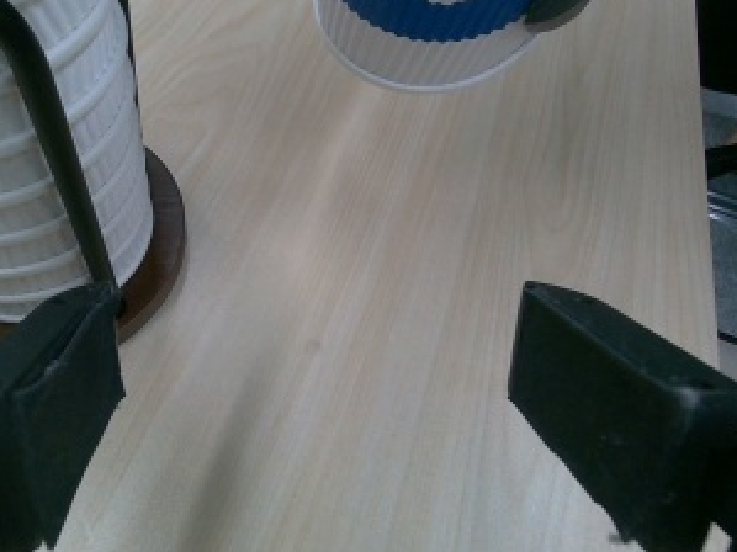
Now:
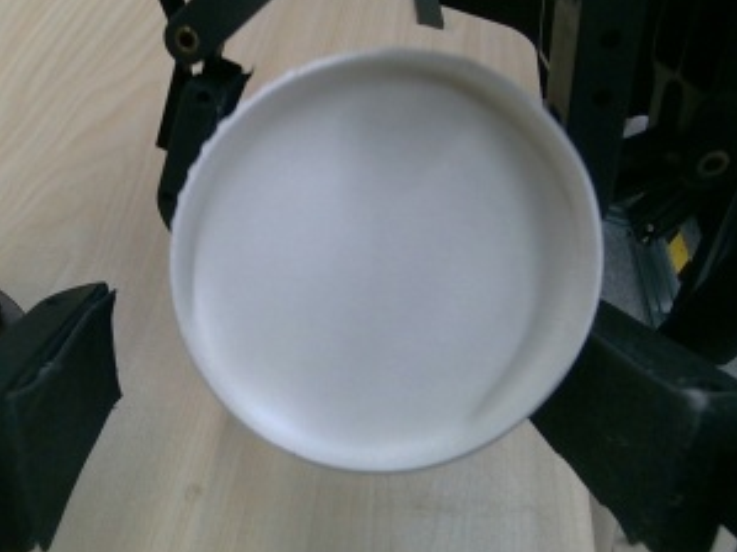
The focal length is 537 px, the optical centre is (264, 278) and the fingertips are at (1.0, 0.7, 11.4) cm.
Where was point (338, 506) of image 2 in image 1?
[453, 380]
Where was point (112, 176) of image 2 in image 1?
[247, 67]
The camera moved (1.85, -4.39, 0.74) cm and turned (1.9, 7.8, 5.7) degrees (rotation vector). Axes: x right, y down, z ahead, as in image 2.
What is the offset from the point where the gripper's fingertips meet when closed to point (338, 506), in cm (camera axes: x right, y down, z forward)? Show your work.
Match in image 1: (453, 380)
Lens distortion: small
With the camera's turn undone = (453, 380) rotated by (-1.9, -7.8, -5.7) degrees = (385, 379)
Parallax in y = 379 − 506 = -127 px
Pixels from centre = 379 − 278 = 101 px
Depth = (focal length × move down − pixels from centre × move ahead) / parallax = (537 × (-4.39) − 101 × 0.74) / (-127) = (-2357.43 − 74.74) / (-127) = -2432.17 / (-127) = 19.2 cm
Right of the camera = (x − centre x) × depth / focal length = (338 − 264) × 19.2 / 537 = 2.6 cm
Down from the camera = (y − centre y) × depth / focal length = (506 − 278) × 19.2 / 537 = 8.2 cm
From the fingertips = (right, down, depth) − fingertips = (2.6, 8.2, 19.2) − (1.0, 0.7, 11.4) = (1.6, 7.5, 7.8) cm
Would the fingertips close on that exact spot? no
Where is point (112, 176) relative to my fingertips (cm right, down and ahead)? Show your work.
Match in image 1: (247, 67)
Lens distortion: small
With the camera's turn undone = (247, 67) rotated by (-1.9, -7.8, -5.7) degrees = (154, 90)
Parallax in y = 90 − 176 = -86 px
Pixels from centre = 90 − 278 = -188 px
Depth = (focal length × move down − pixels from centre × move ahead) / parallax = (537 × (-4.39) − (-188) × 0.74) / (-86) = (-2357.43 − (-139.12)) / (-86) = -2218.31 / (-86) = 25.8 cm
Right of the camera = (x − centre x) × depth / focal length = (112 − 264) × 25.8 / 537 = -7.3 cm
Down from the camera = (y − centre y) × depth / focal length = (176 − 278) × 25.8 / 537 = -4.9 cm
From the fingertips = (right, down, depth) − fingertips = (-7.3, -4.9, 25.8) − (1.0, 0.7, 11.4) = (-8.3, -5.6, 14.4) cm
Would the fingertips close on that exact spot? no
